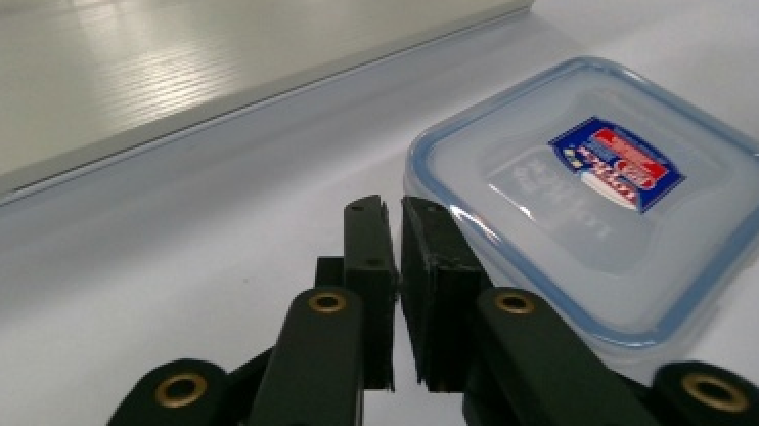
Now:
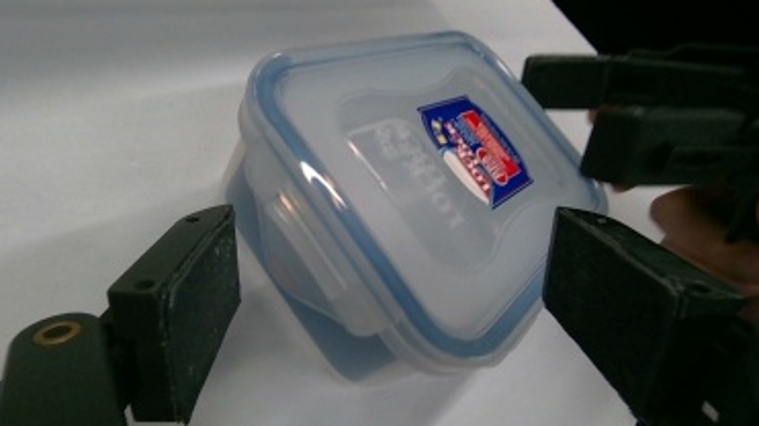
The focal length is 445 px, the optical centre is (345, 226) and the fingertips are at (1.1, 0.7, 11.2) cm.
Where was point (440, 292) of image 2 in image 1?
[601, 295]
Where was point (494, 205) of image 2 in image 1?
[643, 210]
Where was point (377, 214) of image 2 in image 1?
[529, 240]
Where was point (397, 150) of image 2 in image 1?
[536, 183]
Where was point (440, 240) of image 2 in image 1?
[593, 252]
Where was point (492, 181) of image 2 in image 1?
[636, 188]
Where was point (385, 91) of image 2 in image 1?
[515, 136]
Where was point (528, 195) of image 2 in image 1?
[682, 192]
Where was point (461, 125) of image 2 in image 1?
[594, 145]
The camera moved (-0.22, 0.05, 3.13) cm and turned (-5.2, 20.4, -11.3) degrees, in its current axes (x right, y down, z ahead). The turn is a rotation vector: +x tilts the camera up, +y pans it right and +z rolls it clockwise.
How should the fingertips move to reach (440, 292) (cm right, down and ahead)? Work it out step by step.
Match in image 1: (601, 295)
Lens distortion: small, but the point shifts too little to triangulate reliably
Estimated depth ≈ 9.4 cm
Right of the camera = (x - centre x) * depth / focal length = (440 - 345) * 9.4 / 445 = 2.0 cm
Down from the camera = (y - centre y) * depth / focal length = (292 - 226) * 9.4 / 445 = 1.4 cm
From the fingertips = (right, down, depth) - fingertips = (2.0, 1.4, 9.4) - (1.1, 0.7, 11.2) = (0.9, 0.7, -1.8) cm
If I closed now, would that point be between the fingertips? yes
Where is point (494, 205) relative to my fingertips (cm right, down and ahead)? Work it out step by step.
Match in image 1: (643, 210)
Lens distortion: small
Corrected for the turn = (643, 210) rotated by (5.2, -20.4, 11.3) degrees = (454, 211)
Parallax in x = 454 - 494 = -40 px
Pixels from centre = 454 - 345 = 109 px
Depth = (focal length * move right - pixels from centre * move ahead) / parallax = (445 * (-0.22) - 109 * 3.13) / (-40) = (-97.9 - 341.17) / (-40) = -439.07 / (-40) = 11.0 cm
Right of the camera = (x - centre x) * depth / focal length = (494 - 345) * 11.0 / 445 = 3.7 cm
Down from the camera = (y - centre y) * depth / focal length = (205 - 226) * 11.0 / 445 = -0.5 cm
From the fingertips = (right, down, depth) - fingertips = (3.7, -0.5, 11.0) - (1.1, 0.7, 11.2) = (2.6, -1.2, -0.2) cm
If I closed now, would that point be between the fingertips? maybe
